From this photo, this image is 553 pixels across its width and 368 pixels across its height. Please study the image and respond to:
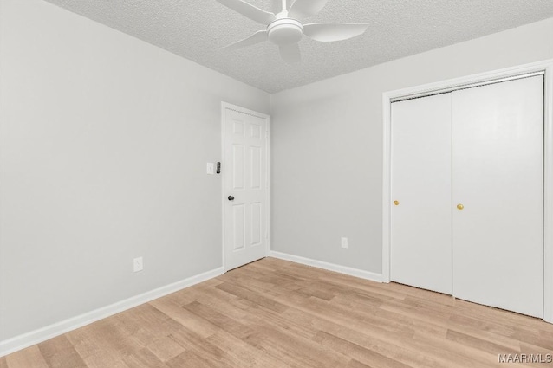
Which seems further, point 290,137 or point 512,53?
point 290,137

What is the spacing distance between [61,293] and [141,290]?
0.63 m

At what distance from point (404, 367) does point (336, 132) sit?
8.03 feet

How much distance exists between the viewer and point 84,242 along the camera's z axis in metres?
2.05

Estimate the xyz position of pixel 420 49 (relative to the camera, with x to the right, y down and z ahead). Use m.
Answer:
(1.46, -1.36, 2.56)

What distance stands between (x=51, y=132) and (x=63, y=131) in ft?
0.25

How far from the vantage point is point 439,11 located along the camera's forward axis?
195 cm

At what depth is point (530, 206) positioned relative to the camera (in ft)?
7.10

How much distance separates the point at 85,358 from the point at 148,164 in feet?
5.11

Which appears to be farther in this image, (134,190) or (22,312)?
(134,190)

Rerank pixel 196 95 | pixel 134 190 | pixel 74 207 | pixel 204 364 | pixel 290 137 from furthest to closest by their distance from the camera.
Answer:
pixel 290 137, pixel 196 95, pixel 134 190, pixel 74 207, pixel 204 364

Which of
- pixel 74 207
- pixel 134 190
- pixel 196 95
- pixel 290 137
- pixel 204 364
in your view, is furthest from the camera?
pixel 290 137

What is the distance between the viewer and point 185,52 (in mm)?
2604

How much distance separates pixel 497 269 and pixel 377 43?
2.38m

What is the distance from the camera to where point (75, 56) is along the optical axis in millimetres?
2008

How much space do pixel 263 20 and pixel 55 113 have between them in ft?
5.63

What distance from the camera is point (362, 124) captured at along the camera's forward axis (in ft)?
9.90

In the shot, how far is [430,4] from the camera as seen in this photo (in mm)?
1879

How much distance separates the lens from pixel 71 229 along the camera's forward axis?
1982 mm

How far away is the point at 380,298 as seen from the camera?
2494 millimetres

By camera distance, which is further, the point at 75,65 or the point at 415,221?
the point at 415,221

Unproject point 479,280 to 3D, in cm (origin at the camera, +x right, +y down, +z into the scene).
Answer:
(192, 92, 238)

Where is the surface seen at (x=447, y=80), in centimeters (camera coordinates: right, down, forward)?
(168, -102, 248)
